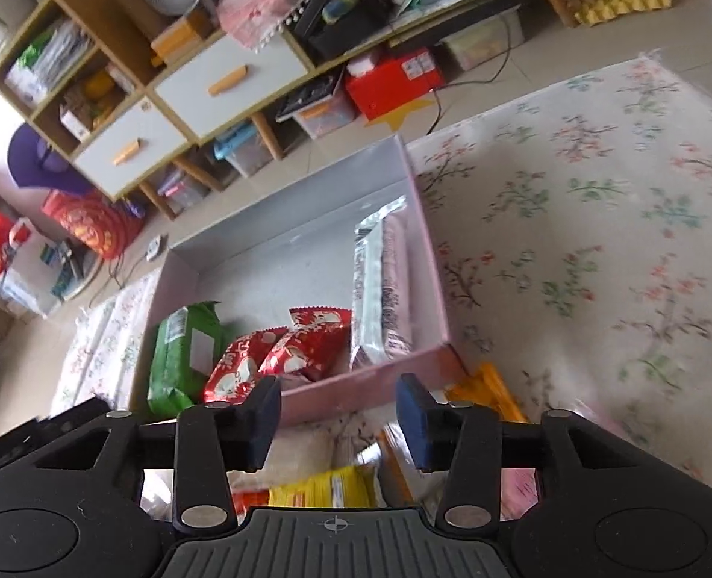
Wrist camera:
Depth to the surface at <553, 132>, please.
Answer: 30 centimetres.
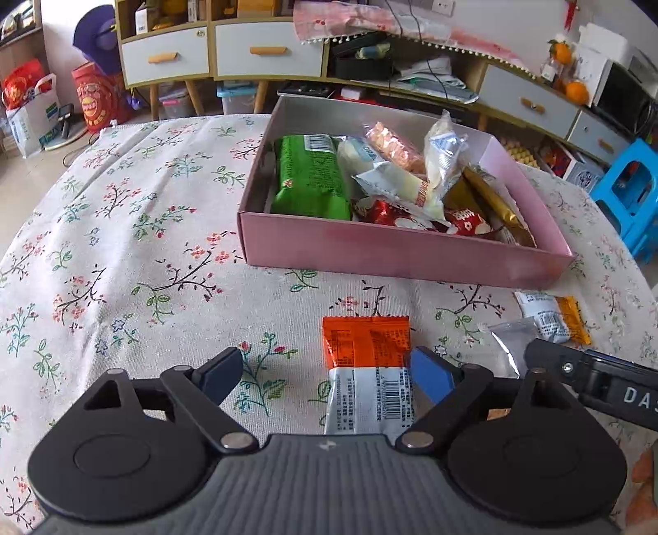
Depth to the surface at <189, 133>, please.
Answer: 29 centimetres.
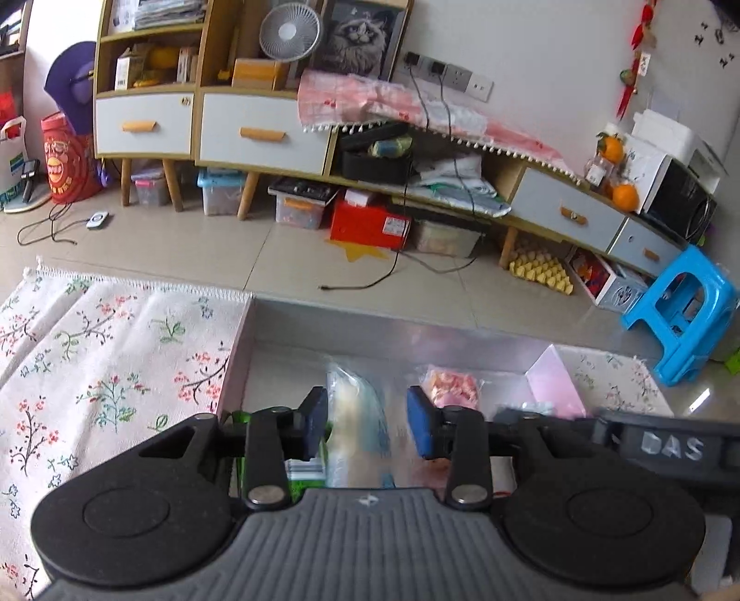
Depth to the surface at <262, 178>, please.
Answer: 91 centimetres.
